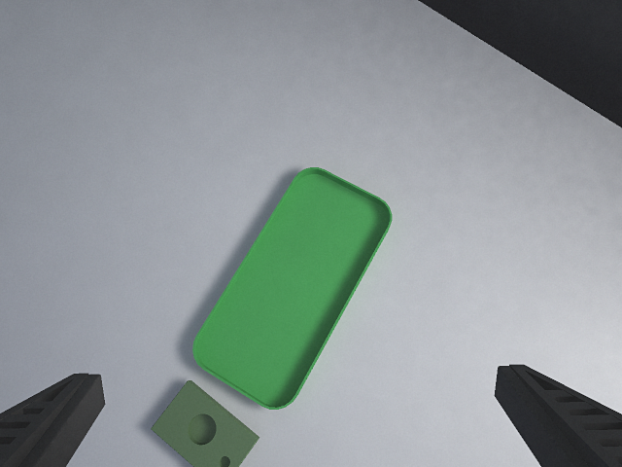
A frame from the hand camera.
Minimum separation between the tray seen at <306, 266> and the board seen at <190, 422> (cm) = 1.5
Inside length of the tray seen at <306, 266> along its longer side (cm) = 20.2
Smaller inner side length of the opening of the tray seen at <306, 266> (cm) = 9.5
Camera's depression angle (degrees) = 74
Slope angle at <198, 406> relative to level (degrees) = 0
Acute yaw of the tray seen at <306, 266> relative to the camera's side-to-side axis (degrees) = 60
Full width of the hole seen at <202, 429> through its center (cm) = 2.3
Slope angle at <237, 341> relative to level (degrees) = 0
